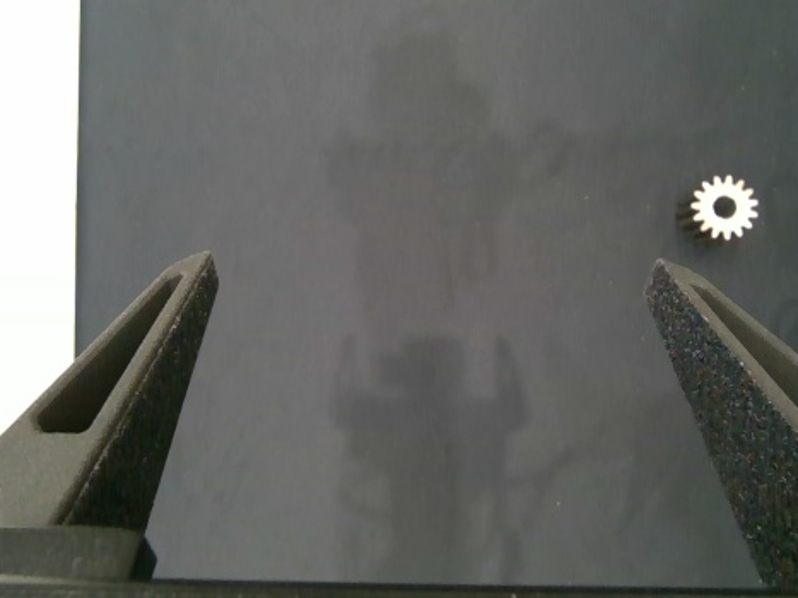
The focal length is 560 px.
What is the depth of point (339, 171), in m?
0.413
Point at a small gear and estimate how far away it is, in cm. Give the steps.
Position in the image: (721, 212)
Edges: (711, 239), (736, 181)
Size in the image = sqrt((736 - 711)^2 + (239 - 181)^2) = 63 px
Real size: about 4.3 cm
Depth = focal length * real size / size in the image = 560 * 4.3 / 63 = 38.2 cm
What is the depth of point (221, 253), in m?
0.417
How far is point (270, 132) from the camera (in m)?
0.419
